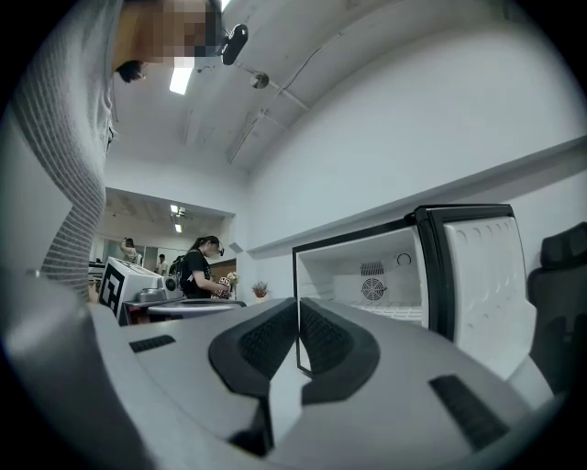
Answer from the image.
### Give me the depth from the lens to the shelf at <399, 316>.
27.8 cm

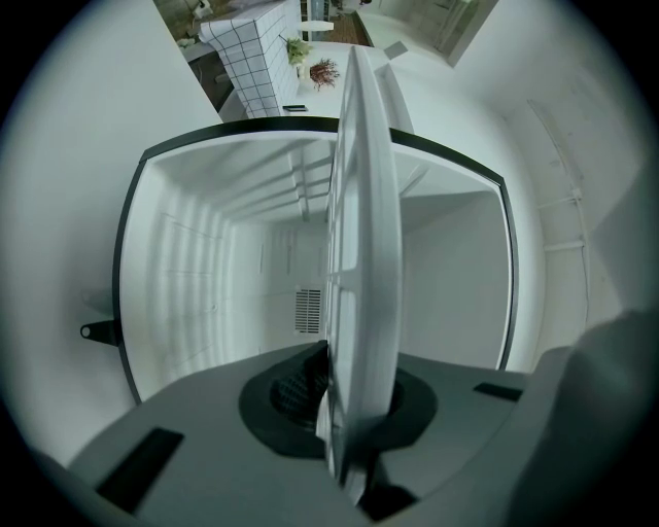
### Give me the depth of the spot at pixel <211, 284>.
24.7 cm

